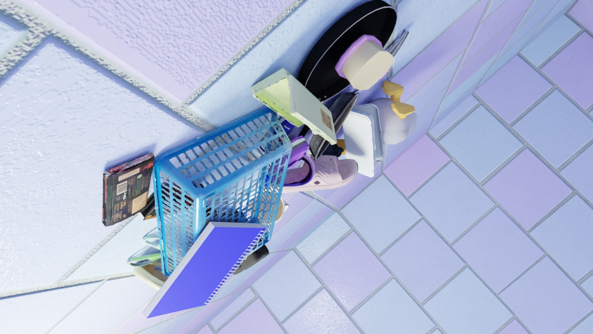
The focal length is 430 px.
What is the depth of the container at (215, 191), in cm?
81.5
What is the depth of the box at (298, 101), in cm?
73.1
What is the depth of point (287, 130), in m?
0.856
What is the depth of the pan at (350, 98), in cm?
98.1
